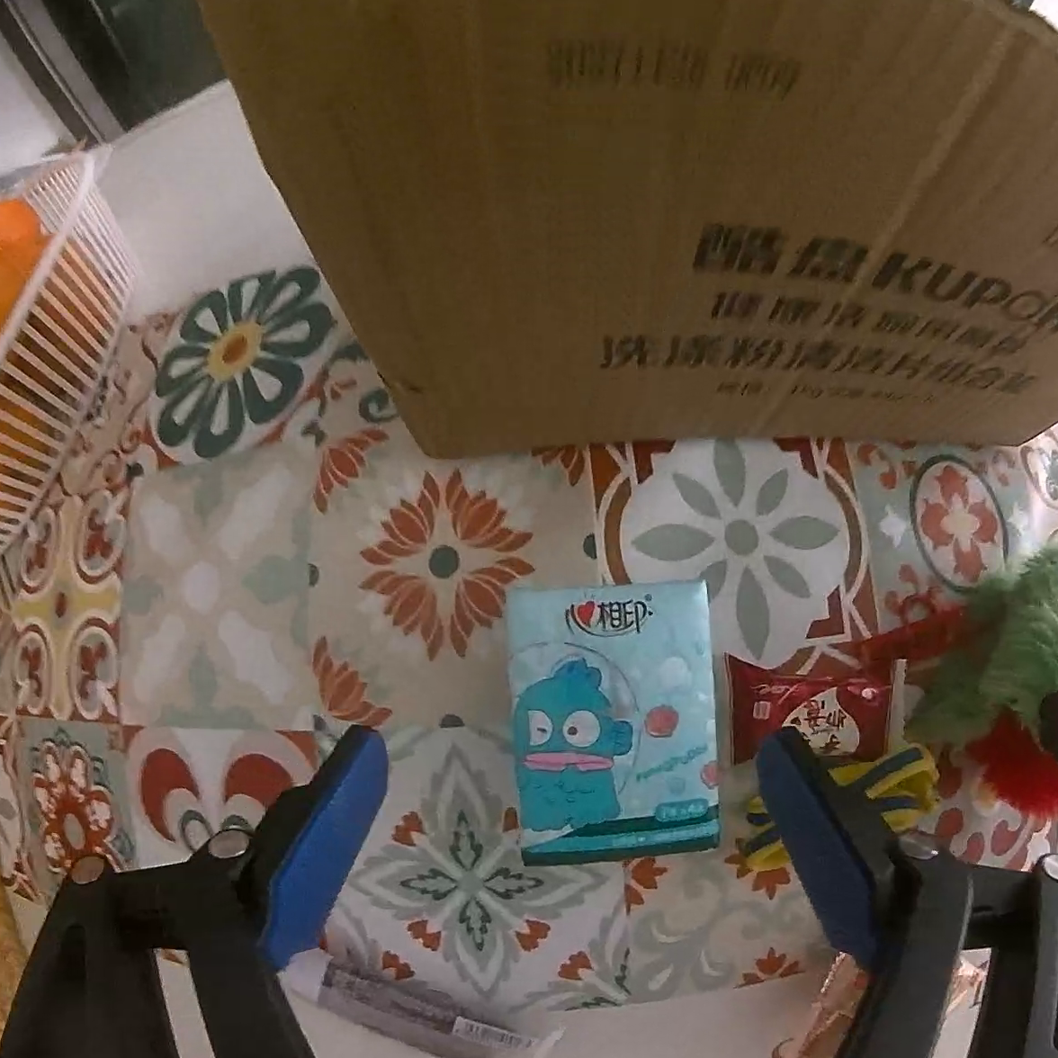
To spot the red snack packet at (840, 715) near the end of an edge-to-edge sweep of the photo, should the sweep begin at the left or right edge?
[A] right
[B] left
B
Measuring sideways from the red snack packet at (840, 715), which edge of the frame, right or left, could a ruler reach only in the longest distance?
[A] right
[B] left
B
